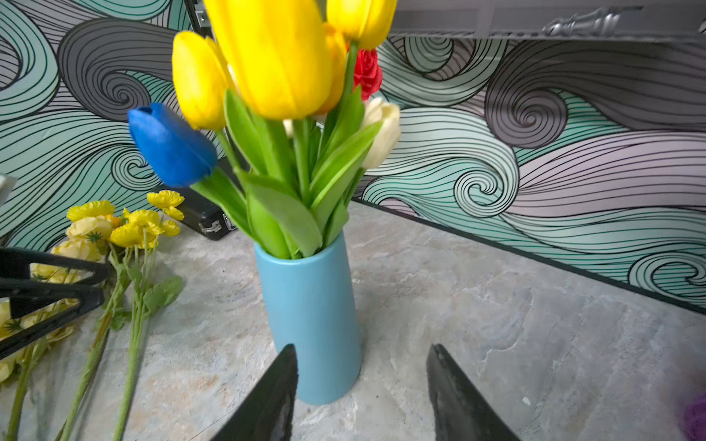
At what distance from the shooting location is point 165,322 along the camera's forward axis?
1.269 feet

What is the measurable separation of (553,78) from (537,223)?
0.799ft

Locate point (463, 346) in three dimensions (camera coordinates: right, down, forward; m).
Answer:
(0.151, 0.172, 0.358)

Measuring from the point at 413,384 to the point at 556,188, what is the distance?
40.0cm

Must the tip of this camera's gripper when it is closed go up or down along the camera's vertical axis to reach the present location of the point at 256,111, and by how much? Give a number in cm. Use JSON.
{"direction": "up", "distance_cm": 8.8}

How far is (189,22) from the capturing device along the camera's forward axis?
0.585 meters

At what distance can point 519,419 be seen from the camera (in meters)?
0.291

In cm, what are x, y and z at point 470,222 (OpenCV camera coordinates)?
(25.0, 0.8, 55.8)

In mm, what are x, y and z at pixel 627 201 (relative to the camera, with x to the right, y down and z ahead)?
(437, -25, 404)

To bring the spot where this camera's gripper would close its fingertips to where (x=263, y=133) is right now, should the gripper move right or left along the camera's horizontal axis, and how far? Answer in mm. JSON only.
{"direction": "left", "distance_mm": 50}

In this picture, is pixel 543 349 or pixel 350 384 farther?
pixel 543 349

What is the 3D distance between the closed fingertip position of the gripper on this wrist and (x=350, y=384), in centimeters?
25.5

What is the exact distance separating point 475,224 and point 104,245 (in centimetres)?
70.5

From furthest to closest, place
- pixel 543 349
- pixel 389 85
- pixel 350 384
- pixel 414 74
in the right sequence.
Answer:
1. pixel 389 85
2. pixel 414 74
3. pixel 543 349
4. pixel 350 384

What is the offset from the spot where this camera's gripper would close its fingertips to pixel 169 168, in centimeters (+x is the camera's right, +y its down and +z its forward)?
(-10.4, -7.6, 4.0)

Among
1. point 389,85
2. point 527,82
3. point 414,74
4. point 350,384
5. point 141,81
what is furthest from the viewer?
point 141,81

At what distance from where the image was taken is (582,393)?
0.311 m

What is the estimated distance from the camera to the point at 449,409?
7.5cm

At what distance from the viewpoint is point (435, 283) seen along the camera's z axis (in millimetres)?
443

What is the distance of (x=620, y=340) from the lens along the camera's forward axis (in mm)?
362

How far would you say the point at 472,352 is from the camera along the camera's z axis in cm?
35.1

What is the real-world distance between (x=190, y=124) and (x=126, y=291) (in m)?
0.450

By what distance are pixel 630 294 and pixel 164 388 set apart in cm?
72.3

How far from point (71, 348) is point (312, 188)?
0.481 metres

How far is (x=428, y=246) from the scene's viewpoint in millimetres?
513

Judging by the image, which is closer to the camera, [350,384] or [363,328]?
[350,384]

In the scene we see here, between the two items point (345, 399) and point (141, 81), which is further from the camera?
point (141, 81)
